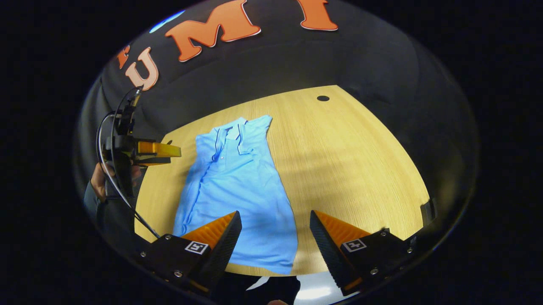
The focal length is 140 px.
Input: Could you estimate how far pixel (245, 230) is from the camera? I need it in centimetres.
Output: 23.9 centimetres.
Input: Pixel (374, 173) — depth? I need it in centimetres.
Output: 23.9 centimetres.
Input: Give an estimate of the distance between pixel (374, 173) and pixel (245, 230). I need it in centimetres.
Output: 31.3 centimetres.
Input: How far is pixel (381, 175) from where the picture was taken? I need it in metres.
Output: 0.229 metres.
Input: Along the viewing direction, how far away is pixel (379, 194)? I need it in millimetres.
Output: 206 millimetres.
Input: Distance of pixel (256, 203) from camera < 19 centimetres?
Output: No.
